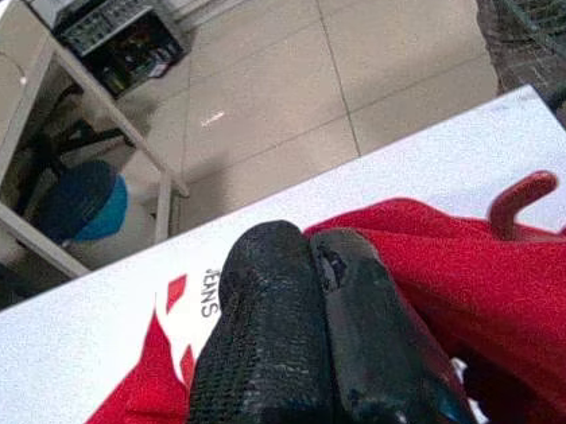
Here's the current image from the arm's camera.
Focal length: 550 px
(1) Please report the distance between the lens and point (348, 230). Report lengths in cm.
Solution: 8.5 cm
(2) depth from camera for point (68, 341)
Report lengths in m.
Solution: 0.397 m
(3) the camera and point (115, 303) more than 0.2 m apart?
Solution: Yes
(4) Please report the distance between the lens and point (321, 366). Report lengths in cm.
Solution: 6.1 cm
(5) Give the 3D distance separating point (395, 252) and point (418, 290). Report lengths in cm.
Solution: 0.7 cm
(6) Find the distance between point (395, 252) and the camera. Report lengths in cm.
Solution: 8.8 cm
